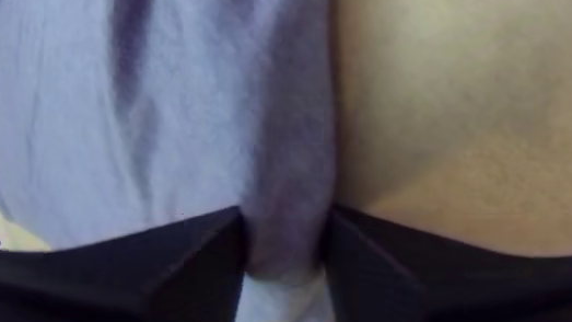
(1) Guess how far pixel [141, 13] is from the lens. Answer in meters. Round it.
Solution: 0.14 m
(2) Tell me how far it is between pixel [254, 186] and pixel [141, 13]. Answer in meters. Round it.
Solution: 0.09 m
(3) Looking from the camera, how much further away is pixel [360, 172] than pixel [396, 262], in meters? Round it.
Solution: 0.05 m
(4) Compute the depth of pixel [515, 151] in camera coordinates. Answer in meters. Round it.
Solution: 0.08 m
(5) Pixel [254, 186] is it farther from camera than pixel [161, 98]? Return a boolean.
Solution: false
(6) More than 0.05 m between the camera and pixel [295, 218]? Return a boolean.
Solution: true
